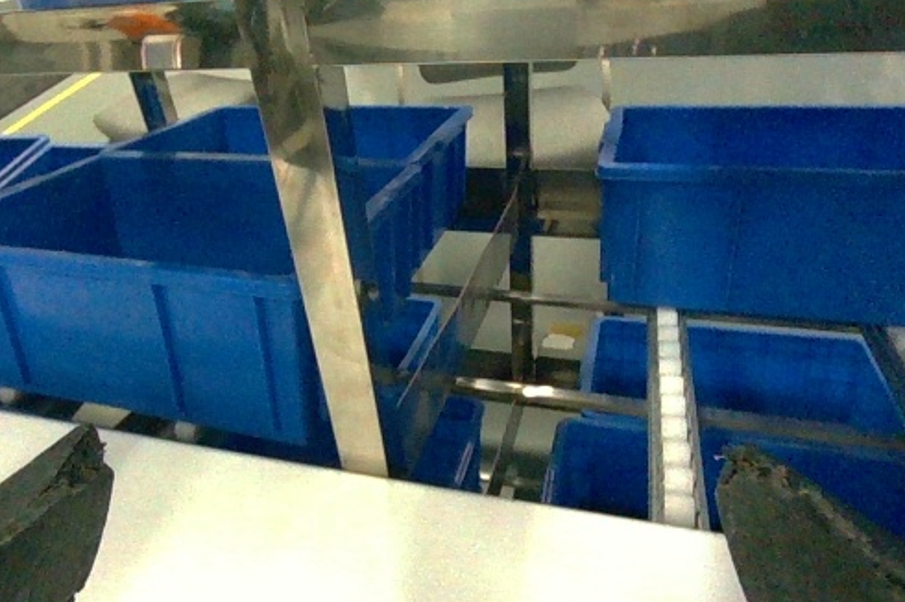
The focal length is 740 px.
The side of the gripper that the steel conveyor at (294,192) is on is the left.
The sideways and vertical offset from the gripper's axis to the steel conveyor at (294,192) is 42 mm to the left and 94 mm down.
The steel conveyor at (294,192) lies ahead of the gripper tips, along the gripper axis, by 306 mm.
